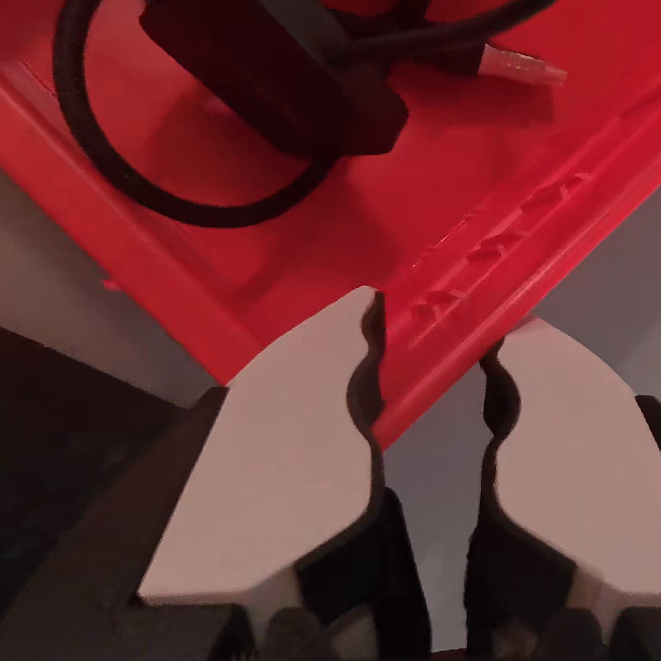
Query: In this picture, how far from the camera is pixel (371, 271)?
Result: 198 millimeters
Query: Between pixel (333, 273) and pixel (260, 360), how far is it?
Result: 97 millimeters
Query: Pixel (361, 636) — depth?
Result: 197 millimeters
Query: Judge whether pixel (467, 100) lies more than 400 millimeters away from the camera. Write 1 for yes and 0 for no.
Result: 0
